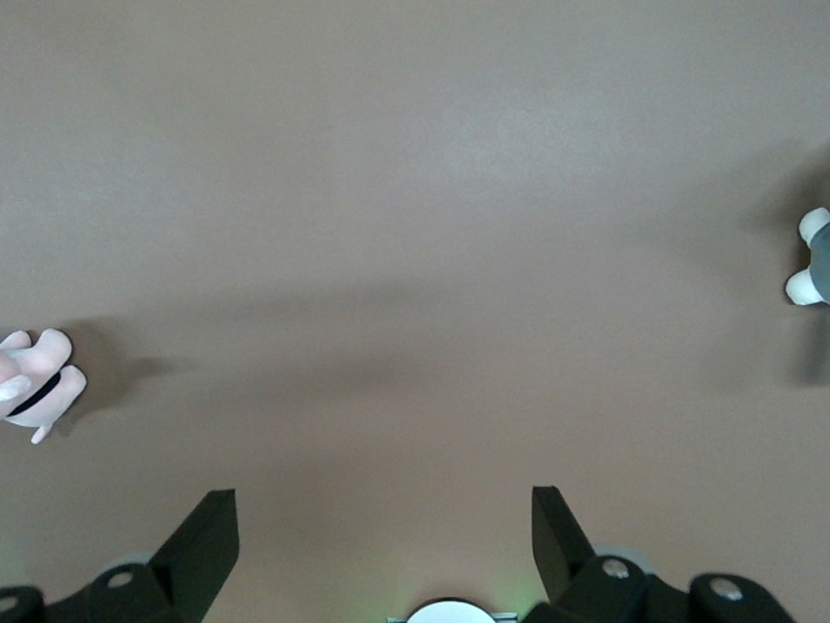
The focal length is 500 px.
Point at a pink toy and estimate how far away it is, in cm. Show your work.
Location: (39, 388)
Endpoints: (43, 332), (43, 438)
Size in the image = 438 - 332 = 106 px
Physical size: about 13.9 cm
Distance from the camera = focal length * physical size / size in the image = 500 * 13.9 / 106 = 65.6 cm
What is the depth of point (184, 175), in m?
0.594
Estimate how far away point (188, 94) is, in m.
0.574
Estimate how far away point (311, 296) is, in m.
0.618
